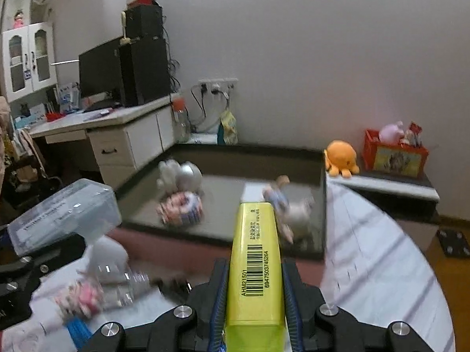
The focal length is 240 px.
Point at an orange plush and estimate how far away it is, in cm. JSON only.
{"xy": [340, 157], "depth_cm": 101.8}
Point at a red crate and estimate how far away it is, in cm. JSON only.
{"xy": [393, 154], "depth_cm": 100.1}
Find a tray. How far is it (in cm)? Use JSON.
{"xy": [218, 150], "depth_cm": 41.5}
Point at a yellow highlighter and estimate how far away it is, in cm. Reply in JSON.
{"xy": [256, 282], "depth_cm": 10.1}
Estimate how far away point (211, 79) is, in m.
1.238
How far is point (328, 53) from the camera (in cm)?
100.3
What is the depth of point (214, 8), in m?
0.984
